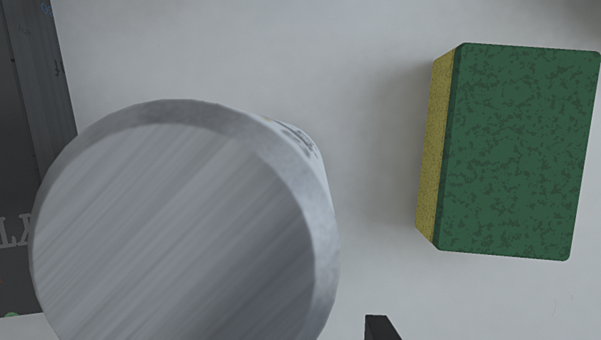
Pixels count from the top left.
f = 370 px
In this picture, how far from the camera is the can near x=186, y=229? I'd say 5.7 cm.
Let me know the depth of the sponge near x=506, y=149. Depth: 15.0 cm.
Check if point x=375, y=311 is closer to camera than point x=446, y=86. No.
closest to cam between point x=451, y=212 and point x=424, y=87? That's point x=451, y=212.
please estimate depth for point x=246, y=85 18.7 cm or so.
